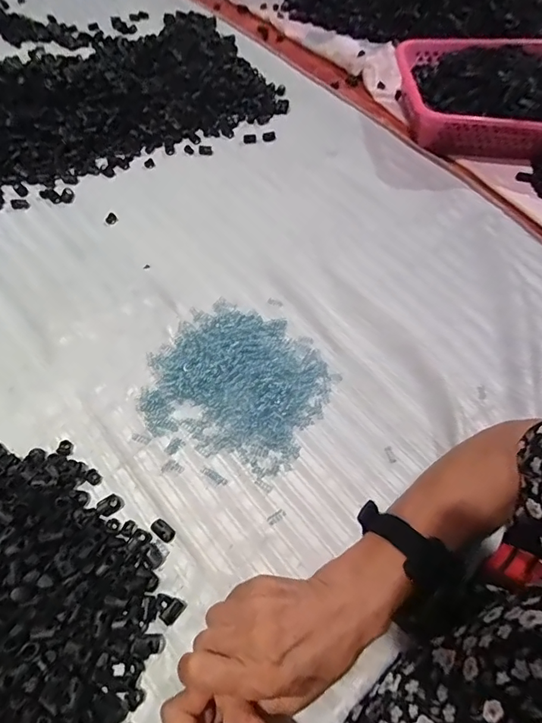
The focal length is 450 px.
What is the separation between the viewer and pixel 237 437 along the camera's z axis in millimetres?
443

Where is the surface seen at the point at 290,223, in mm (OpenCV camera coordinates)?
(23, -183, 616)

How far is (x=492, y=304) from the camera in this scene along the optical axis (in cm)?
58.0

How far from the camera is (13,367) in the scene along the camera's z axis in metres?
0.465

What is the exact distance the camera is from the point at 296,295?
54.8 cm

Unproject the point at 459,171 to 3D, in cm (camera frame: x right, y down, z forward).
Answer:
(28.5, -28.9, 71.8)

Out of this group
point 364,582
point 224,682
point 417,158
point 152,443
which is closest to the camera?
point 224,682

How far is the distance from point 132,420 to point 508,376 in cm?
41.1

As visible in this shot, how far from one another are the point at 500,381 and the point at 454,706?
33.9 cm

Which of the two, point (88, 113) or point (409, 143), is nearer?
point (88, 113)

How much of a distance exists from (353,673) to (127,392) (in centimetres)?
31.5

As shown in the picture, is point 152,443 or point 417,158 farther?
point 417,158

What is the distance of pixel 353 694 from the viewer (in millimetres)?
330

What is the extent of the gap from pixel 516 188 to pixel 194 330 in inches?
21.89

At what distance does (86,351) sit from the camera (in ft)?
1.571

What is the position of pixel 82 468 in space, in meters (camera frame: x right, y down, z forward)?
(-0.177, 0.100, 0.413)

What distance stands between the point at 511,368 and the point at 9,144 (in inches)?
27.66

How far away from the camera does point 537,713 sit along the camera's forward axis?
0.729 ft

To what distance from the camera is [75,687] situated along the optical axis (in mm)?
305

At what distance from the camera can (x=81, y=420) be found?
442mm

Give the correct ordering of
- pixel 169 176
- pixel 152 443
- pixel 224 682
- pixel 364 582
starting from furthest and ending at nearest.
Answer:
pixel 169 176, pixel 152 443, pixel 364 582, pixel 224 682

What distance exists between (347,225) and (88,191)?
0.355 metres

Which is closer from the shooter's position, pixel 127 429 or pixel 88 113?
pixel 127 429
